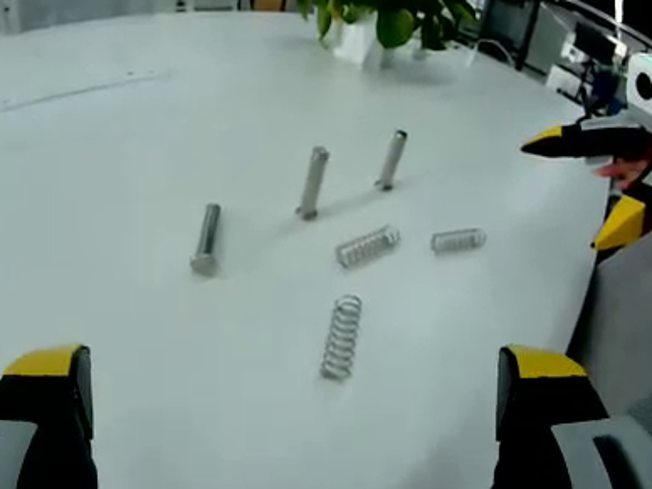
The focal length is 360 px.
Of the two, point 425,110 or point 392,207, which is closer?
point 392,207

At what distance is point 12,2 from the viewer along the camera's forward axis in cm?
51.7

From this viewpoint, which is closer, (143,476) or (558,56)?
(143,476)

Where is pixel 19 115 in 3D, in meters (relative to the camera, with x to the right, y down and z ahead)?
(-0.374, -0.148, 0.293)

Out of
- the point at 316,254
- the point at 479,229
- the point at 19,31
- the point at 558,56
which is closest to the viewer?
the point at 316,254

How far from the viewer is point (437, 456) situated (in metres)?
0.16

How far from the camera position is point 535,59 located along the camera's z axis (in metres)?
4.50

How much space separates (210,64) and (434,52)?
2.899 feet

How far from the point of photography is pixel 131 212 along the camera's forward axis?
234 mm

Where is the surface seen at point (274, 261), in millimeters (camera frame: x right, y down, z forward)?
(-34, 11, 236)

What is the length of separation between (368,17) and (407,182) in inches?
17.45

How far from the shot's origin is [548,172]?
19.22 inches

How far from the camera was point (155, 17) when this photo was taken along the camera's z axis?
2.555ft

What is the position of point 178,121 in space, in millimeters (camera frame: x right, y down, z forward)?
(-159, -132, 346)

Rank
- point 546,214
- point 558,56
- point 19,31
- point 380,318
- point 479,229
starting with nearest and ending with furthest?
point 380,318 < point 479,229 < point 546,214 < point 19,31 < point 558,56

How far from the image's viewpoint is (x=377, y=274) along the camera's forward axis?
0.25 m

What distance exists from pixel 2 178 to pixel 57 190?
7.2cm

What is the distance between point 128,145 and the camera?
295mm

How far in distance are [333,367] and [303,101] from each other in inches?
14.70

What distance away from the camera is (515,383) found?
88 millimetres

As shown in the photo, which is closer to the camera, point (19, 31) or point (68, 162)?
point (68, 162)

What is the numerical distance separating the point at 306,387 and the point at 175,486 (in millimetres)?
85

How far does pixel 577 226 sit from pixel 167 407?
1.556ft
